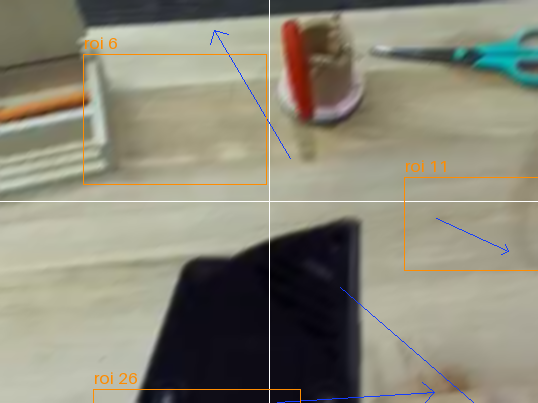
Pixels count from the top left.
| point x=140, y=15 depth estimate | 192.9 centimetres |
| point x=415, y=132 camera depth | 58.7 centimetres |
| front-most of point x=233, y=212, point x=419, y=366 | point x=419, y=366 |
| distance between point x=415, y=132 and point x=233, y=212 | 18.3 centimetres |
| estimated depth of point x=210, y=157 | 59.2 centimetres |
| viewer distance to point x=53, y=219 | 57.4 centimetres |
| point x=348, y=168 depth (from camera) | 57.4 centimetres |
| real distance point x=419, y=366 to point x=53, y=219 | 32.7 centimetres |
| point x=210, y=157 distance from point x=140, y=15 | 146.4 centimetres |
